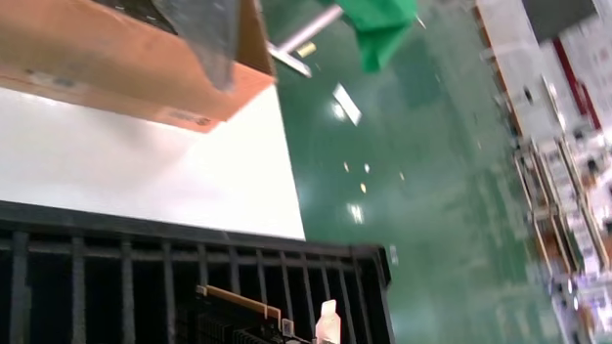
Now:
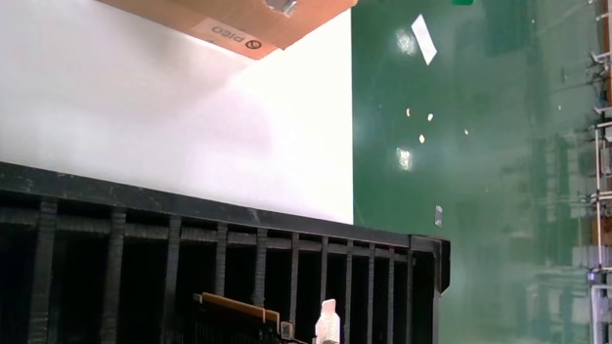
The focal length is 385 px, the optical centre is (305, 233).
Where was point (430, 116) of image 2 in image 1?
[367, 167]
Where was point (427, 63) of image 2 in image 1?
[355, 123]
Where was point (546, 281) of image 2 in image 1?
[511, 303]
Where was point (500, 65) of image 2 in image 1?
[419, 118]
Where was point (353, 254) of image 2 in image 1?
[307, 266]
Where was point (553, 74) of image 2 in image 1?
[467, 119]
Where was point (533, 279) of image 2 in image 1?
[498, 304]
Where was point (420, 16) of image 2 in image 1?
[339, 85]
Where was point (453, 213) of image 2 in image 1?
[408, 252]
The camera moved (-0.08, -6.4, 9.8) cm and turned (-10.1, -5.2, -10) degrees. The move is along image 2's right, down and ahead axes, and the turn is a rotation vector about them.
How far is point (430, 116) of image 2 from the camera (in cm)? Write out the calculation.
Same point in image 1: (367, 167)
Lens distortion: small
With the camera's turn undone = (367, 167) rotated by (10.1, 5.2, 10) degrees = (425, 108)
Disparity in y = 108 - 116 = -8 px, too small to triangulate
Depth by eye: about 233.3 cm
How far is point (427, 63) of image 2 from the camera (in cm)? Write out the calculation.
Same point in image 1: (355, 123)
Lens distortion: small
With the camera's turn undone = (355, 123) rotated by (10.1, 5.2, 10) degrees = (422, 57)
Disparity in y = 57 - 63 = -6 px, too small to triangulate
Depth by eye: about 233.6 cm
